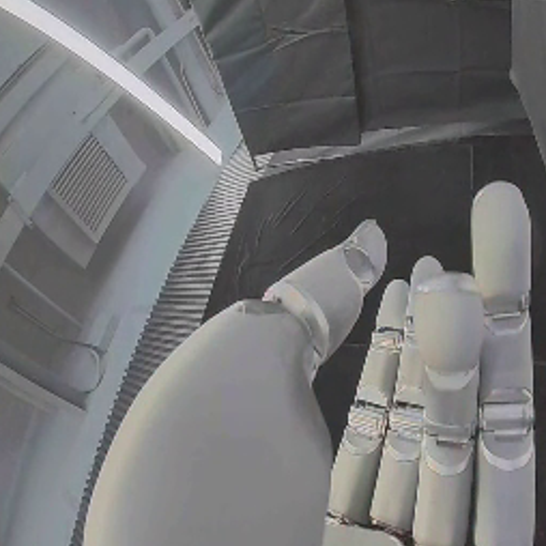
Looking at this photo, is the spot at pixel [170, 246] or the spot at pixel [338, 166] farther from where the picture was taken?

The spot at pixel [170, 246]

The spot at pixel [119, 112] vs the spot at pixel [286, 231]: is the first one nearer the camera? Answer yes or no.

No

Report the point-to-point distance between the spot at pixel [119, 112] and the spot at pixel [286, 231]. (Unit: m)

Roughly 1.48 metres

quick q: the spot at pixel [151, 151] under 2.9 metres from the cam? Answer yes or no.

Yes

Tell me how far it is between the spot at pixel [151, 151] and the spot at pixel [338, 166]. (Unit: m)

Roughly 1.52 metres

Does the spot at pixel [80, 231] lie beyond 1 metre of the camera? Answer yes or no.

Yes

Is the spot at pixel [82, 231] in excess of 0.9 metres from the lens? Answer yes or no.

Yes

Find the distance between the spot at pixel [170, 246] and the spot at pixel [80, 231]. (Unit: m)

Roughly 0.62 metres

